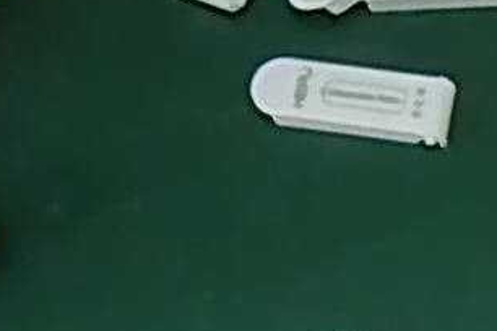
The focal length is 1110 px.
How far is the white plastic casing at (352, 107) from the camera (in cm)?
32.0
